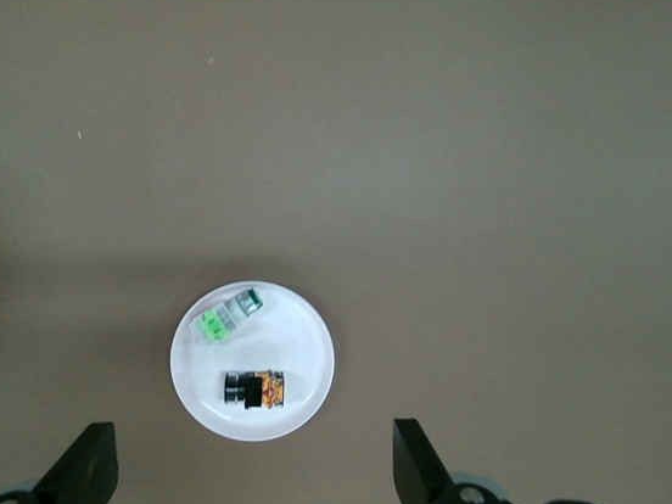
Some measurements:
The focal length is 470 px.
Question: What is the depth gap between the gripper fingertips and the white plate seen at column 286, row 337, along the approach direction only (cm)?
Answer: Around 36.8 centimetres forward.

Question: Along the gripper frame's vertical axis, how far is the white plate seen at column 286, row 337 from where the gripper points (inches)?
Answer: The gripper should go 2.9 inches down.

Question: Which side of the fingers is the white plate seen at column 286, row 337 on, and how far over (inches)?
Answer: I'd say 0.6 inches right.

